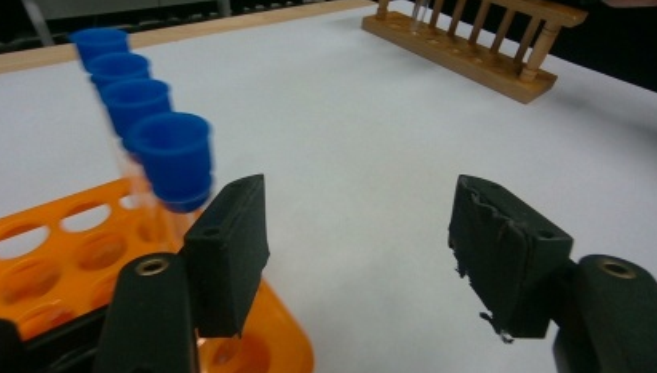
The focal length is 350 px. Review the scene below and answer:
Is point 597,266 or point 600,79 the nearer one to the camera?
point 597,266

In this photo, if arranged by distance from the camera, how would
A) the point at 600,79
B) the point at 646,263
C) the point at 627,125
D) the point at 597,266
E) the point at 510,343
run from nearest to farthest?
the point at 597,266, the point at 510,343, the point at 646,263, the point at 627,125, the point at 600,79

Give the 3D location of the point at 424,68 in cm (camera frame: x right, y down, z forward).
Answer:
(11.1, -13.7, 40.2)

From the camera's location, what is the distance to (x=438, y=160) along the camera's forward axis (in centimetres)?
27.5

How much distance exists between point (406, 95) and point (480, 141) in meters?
0.089

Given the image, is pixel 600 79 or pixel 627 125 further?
pixel 600 79

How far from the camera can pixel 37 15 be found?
1.269 meters

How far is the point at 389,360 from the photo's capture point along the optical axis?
0.523 ft

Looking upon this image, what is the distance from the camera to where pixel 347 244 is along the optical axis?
0.679 ft

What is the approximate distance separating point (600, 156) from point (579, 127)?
1.81 inches

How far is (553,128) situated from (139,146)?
365mm

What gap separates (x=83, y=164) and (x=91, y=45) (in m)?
0.161

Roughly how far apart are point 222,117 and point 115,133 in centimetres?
21.1

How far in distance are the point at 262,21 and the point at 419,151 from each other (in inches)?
14.29

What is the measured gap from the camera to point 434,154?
281mm

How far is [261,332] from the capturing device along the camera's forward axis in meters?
0.115

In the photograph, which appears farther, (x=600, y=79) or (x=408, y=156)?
(x=600, y=79)

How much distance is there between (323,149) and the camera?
10.68 inches

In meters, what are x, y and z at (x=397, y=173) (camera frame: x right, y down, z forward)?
(0.051, -0.009, 0.259)

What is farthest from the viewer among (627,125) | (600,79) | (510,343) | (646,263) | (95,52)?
(600,79)

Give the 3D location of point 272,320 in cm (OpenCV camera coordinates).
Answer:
(-1.9, 4.6, 11.8)

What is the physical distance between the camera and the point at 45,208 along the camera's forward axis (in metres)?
0.143

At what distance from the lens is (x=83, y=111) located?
28.0 centimetres
